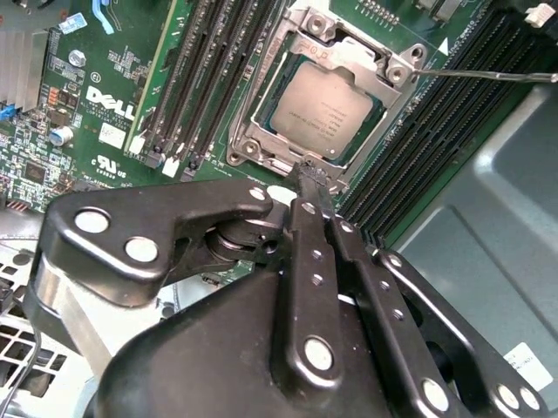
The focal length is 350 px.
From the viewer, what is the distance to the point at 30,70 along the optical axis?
0.542ft

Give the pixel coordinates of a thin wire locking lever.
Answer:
[488,76]

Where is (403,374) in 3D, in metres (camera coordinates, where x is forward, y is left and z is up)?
(0.068, -0.025, -0.033)

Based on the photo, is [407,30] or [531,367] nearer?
[531,367]

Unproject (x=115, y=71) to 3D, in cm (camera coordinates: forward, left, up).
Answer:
(17.5, 8.3, 6.9)

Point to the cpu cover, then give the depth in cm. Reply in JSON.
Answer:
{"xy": [262, 140], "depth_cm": 18.6}

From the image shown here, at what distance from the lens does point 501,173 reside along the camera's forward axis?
180 mm

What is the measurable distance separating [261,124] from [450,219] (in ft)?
0.389

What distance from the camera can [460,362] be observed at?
0.303 ft

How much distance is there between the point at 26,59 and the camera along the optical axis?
0.530 ft

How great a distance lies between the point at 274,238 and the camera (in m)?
0.113

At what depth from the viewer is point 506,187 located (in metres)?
0.172

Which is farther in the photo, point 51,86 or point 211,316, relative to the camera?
point 51,86

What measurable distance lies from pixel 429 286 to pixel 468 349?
2.5 centimetres

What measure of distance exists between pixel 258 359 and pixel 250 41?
0.149m

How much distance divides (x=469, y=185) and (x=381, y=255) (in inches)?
4.17

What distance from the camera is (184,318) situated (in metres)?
0.064

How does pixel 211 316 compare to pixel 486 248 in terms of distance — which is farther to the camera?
pixel 486 248

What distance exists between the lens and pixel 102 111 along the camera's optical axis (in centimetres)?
18.6
